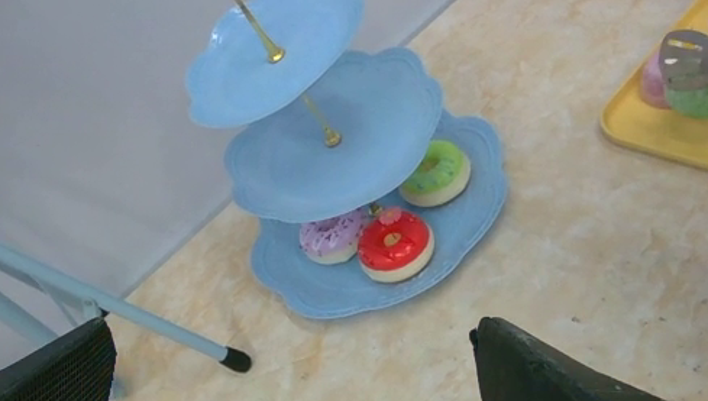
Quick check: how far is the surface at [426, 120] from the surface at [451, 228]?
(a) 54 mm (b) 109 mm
b
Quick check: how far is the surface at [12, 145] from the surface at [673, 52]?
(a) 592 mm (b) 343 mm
a
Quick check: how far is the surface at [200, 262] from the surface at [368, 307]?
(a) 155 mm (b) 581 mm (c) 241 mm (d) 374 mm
c
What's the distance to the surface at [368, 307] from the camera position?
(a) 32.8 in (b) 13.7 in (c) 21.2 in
c
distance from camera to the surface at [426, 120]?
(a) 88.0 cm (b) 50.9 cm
b
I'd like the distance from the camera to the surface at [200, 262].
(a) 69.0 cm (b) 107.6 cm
a
